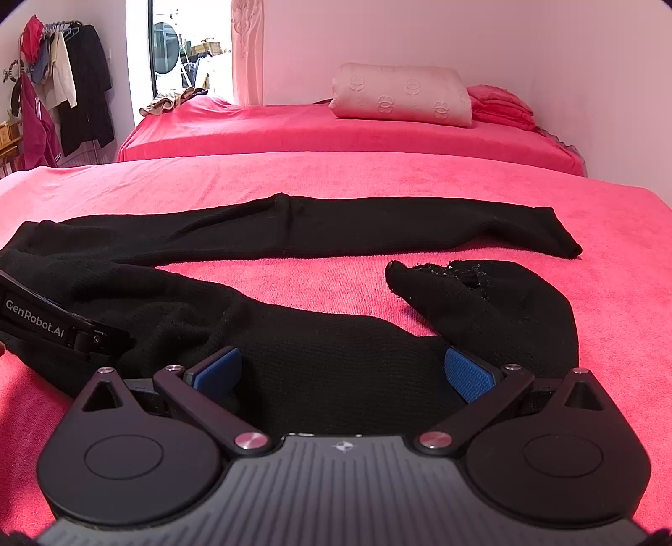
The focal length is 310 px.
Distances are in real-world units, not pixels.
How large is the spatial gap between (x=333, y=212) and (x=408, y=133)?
0.71 meters

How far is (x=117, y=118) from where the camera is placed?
5.226 feet

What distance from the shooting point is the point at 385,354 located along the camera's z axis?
149 mm

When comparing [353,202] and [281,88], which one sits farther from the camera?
[281,88]

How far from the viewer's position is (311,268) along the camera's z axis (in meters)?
0.26

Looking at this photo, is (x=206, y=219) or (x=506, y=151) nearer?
(x=206, y=219)

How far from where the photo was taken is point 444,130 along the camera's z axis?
900mm

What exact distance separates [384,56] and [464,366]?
1.64m

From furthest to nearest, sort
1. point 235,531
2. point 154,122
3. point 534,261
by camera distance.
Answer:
point 154,122, point 534,261, point 235,531

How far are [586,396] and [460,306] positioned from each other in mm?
89

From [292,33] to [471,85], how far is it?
0.96 m

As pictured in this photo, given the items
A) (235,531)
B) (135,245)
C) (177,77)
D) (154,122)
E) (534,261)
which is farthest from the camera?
(177,77)

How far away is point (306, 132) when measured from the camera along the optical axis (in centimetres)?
93.4

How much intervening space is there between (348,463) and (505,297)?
16.6cm

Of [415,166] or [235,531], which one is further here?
[415,166]

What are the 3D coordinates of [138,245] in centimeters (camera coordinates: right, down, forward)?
(-24.9, -3.5, 32.1)

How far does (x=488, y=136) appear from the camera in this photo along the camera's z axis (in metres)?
0.90

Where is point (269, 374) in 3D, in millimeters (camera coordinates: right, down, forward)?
(-37, 49, 146)

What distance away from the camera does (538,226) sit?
0.29 metres

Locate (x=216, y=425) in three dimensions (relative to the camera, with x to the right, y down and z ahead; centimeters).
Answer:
(-2.9, 3.4, 6.1)

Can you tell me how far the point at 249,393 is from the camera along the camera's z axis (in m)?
0.14

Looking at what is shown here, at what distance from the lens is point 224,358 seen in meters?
0.12

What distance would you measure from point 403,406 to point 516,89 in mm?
1738
